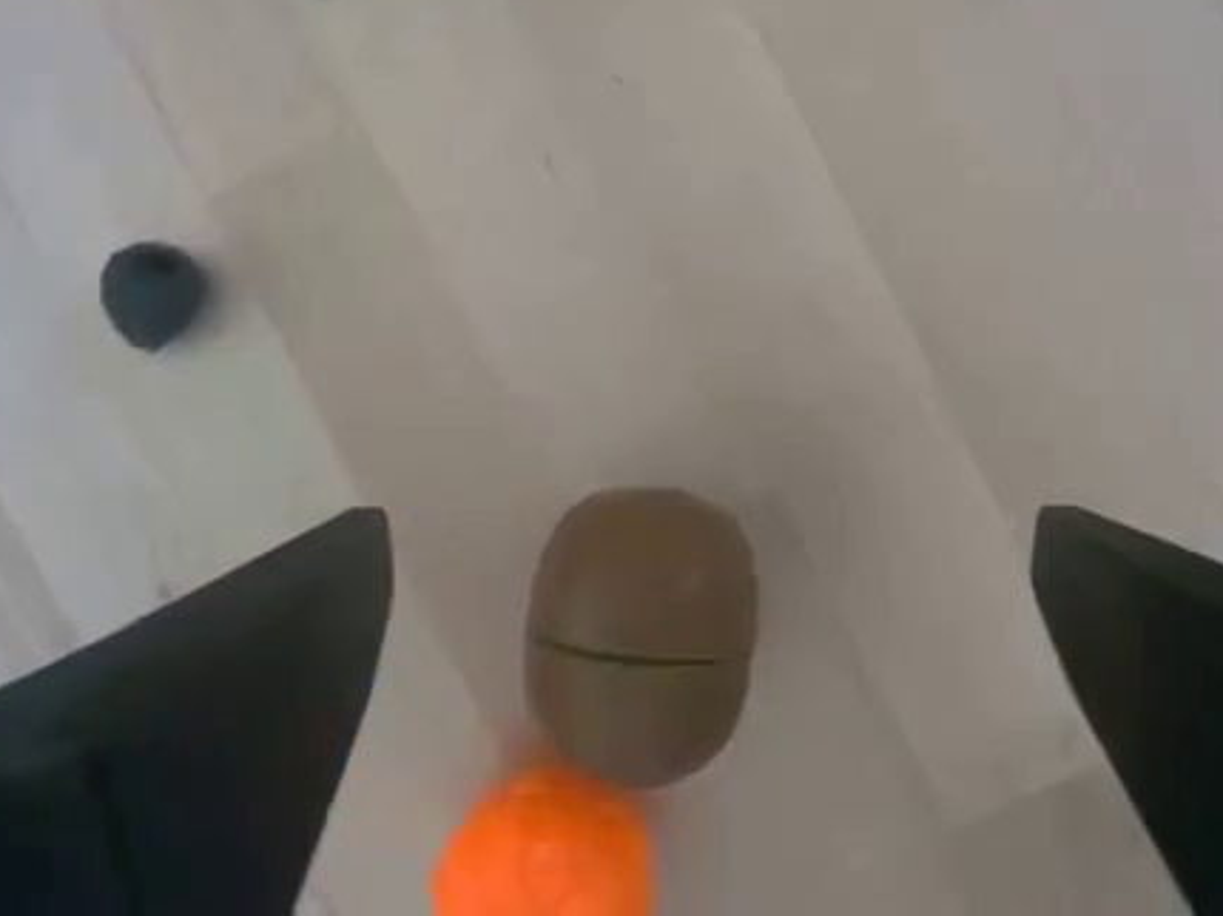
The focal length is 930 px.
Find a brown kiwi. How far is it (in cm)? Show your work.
Location: (641, 621)
Edge pixels: (641, 490), (641, 786)
Size in the image = 786 − 490 = 296 px
Real size ≈ 6.2 cm
Depth = focal length × real size / size in the image = 930 × 6.2 / 296 = 19.5 cm
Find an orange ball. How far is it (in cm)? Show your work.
Location: (547, 854)
Edge pixels: (450, 840), (647, 840)
Size in the image = 647 − 450 = 197 px
Real size ≈ 4.6 cm
Depth = focal length × real size / size in the image = 930 × 4.6 / 197 = 21.7 cm
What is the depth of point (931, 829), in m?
0.228
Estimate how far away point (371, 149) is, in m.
0.227
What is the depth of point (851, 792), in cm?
23.0
